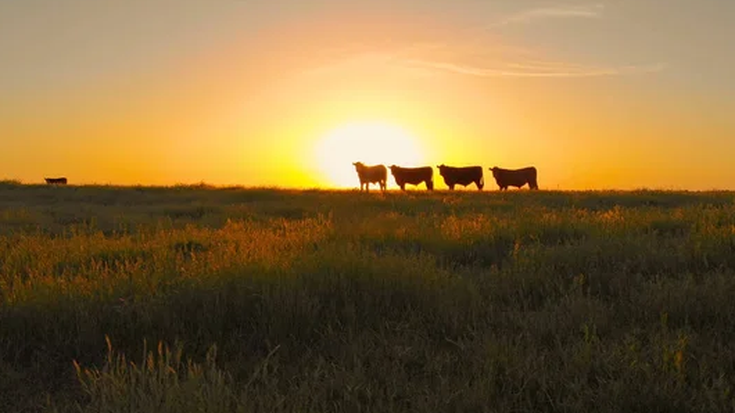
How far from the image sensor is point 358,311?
477 cm

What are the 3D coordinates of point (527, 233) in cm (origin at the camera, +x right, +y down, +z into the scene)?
(242, 41, 865)

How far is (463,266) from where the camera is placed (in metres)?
6.67

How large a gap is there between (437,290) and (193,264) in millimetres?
2574

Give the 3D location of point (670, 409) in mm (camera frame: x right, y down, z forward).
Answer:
(1531, 1027, 2906)

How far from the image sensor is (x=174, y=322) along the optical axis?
443cm

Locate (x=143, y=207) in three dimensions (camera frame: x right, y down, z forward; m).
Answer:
(-6.57, 0.02, 16.45)

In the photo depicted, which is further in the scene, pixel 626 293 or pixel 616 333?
pixel 626 293

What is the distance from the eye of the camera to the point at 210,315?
14.8ft

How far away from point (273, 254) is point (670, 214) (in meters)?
7.94

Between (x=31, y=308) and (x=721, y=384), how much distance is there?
4828 mm

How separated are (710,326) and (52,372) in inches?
183

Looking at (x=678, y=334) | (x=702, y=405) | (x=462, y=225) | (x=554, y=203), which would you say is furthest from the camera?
(x=554, y=203)

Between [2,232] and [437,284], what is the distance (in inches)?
355

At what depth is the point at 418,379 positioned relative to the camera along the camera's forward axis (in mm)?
3499

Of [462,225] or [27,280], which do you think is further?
[462,225]

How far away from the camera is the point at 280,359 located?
395cm

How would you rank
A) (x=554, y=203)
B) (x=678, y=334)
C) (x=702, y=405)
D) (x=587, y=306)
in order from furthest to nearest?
(x=554, y=203) → (x=587, y=306) → (x=678, y=334) → (x=702, y=405)

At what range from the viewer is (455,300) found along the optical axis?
16.0 ft

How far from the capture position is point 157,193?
72.5ft

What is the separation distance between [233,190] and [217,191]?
2.62 ft

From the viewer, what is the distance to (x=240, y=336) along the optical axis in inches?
170

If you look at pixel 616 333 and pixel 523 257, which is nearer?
pixel 616 333
